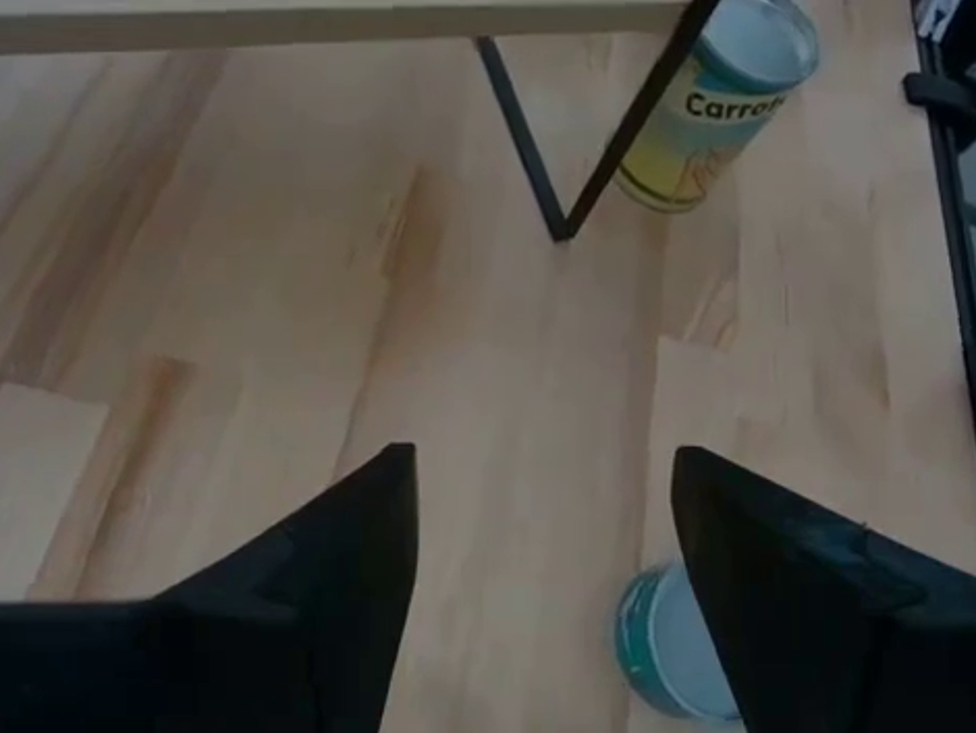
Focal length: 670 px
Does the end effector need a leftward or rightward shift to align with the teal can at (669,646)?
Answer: Pretty sure it's right.
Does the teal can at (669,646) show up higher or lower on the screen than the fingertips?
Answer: In the image, the teal can at (669,646) appears lower than the fingertips.
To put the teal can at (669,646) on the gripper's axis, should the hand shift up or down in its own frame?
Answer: Move the gripper down.
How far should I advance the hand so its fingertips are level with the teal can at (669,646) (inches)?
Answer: 4.3 in in the pointing direction.
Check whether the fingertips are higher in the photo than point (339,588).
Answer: Yes.
